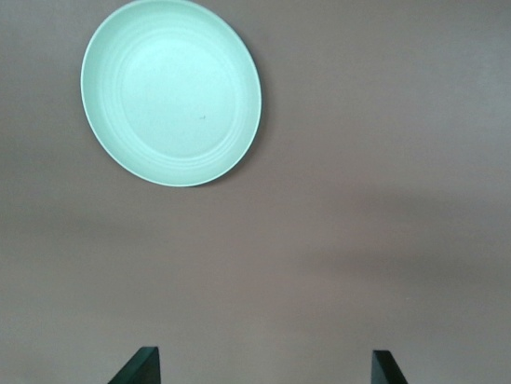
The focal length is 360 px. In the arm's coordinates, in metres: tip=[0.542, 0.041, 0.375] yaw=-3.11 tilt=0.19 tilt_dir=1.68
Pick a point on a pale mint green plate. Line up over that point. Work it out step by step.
Pale mint green plate: at (171, 92)
Spot straight below the gripper: (278, 189)
Error right in the picture ≈ -0.138 m
Error up in the picture ≈ 0.132 m
Picture right, in the arm's axes = (cos(yaw), sin(yaw)) = (cos(-3.11), sin(-3.11)) = (-1.000, -0.032)
Picture up, in the arm's axes = (-sin(yaw), cos(yaw)) = (0.032, -1.000)
Move = error right · picture right + error up · picture up = -0.138 · (-1.000, -0.032) + 0.132 · (0.032, -1.000) = (0.142, -0.128) m
New position = tip + move = (0.542, 0.041) + (0.142, -0.128) = (0.684, -0.087) m
Distance to move = √(0.142² + (-0.128)²) = 0.191 m
Lined up to begin with (within 0.02 m)? 0.191 ≥ 0.02, so no
